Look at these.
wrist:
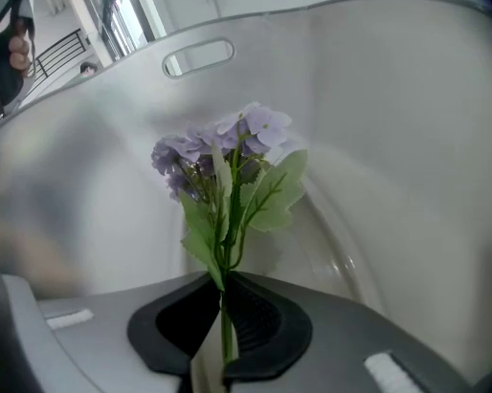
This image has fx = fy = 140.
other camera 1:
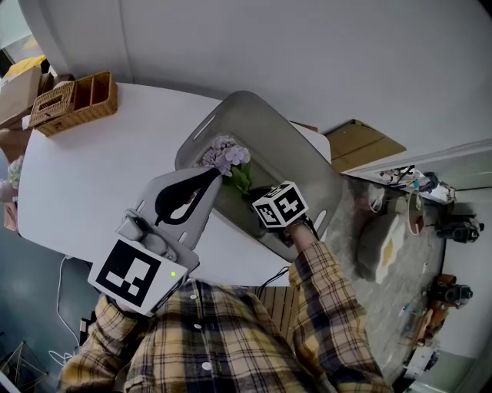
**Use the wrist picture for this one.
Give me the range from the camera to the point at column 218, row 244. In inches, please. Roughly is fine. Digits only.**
4

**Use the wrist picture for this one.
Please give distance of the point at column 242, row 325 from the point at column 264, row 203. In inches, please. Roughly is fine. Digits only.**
3

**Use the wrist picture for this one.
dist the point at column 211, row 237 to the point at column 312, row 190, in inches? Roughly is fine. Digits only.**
7

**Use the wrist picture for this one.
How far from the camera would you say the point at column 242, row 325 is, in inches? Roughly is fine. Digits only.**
3

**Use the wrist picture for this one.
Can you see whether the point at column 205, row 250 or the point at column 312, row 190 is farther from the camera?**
point at column 312, row 190

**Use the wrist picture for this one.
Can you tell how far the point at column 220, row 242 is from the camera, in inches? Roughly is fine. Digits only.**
4

